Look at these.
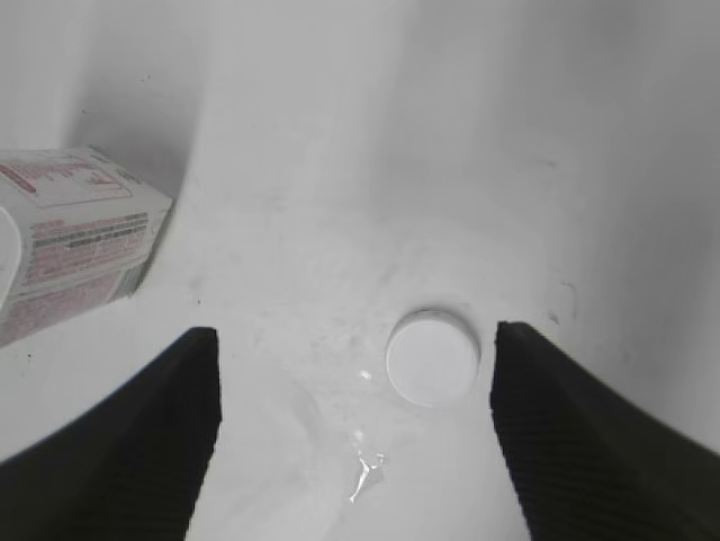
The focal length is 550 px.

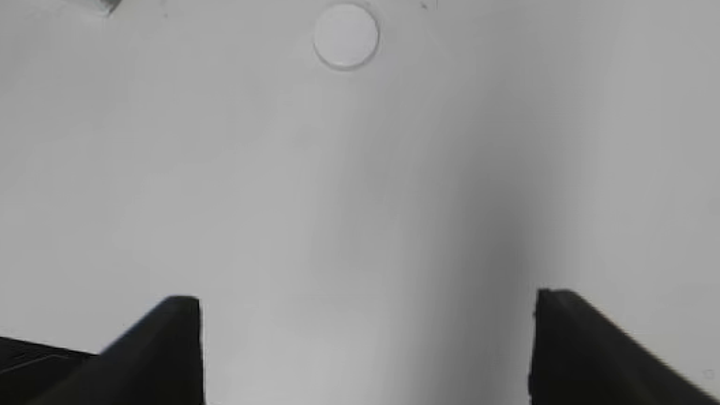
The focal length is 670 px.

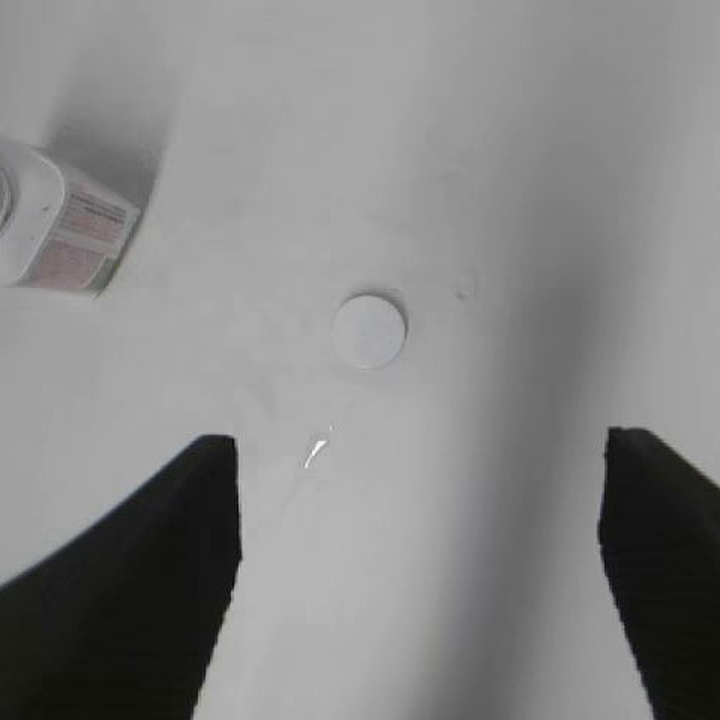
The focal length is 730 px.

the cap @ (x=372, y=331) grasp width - 4.1 centimeters
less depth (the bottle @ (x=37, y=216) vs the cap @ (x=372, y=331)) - the bottle
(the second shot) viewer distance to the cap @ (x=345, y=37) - 40.3 centimeters
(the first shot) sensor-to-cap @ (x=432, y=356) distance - 23.5 centimeters
